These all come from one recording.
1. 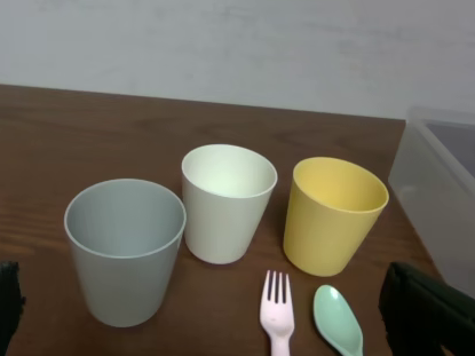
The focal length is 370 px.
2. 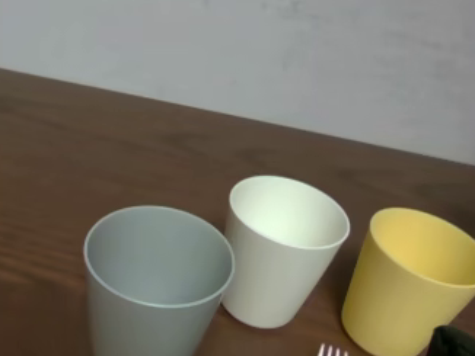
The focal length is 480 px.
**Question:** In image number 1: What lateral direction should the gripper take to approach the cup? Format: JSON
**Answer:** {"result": "left"}

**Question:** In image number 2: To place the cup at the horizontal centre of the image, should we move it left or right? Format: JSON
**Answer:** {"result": "right"}

